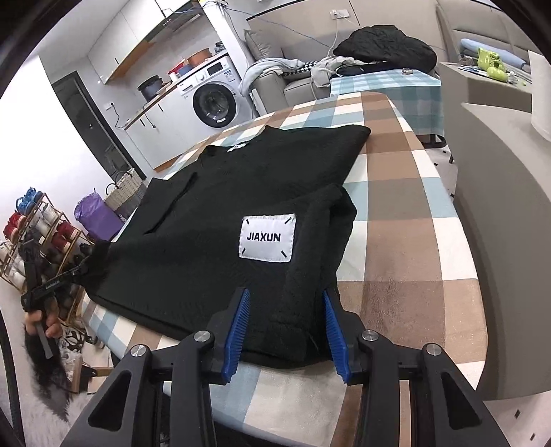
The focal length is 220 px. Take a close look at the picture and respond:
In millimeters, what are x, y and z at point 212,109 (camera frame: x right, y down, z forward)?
(-726, -1322, 2208)

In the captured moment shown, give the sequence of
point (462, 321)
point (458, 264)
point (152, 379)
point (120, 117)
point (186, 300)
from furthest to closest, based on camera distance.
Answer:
point (120, 117) > point (186, 300) > point (458, 264) > point (462, 321) > point (152, 379)

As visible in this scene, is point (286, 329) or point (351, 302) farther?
point (351, 302)

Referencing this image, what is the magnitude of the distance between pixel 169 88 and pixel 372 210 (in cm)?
294.3

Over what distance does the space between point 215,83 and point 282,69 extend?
0.717m

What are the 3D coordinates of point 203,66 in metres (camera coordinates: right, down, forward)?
(-0.772, -1.695, 1.816)

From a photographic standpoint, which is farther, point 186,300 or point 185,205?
point 185,205

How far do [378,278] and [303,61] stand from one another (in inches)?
99.30

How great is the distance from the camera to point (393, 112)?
1.219 feet

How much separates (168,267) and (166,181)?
1.151ft

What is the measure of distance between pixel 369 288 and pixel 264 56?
2345 mm

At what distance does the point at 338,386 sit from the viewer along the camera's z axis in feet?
0.379

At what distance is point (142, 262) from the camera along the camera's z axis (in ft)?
0.975

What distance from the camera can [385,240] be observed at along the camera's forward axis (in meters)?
0.183

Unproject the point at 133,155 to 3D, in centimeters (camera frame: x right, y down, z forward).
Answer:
(-246.9, -124.3, 310.9)

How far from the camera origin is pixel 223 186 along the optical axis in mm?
360

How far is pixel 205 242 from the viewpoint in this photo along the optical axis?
24.5 cm

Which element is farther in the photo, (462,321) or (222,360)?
(462,321)

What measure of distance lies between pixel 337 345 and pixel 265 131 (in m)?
0.482

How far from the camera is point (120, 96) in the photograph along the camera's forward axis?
8.773 feet

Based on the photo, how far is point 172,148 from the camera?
9.426ft

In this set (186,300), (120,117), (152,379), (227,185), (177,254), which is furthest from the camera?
(120,117)

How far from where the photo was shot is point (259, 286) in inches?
7.51
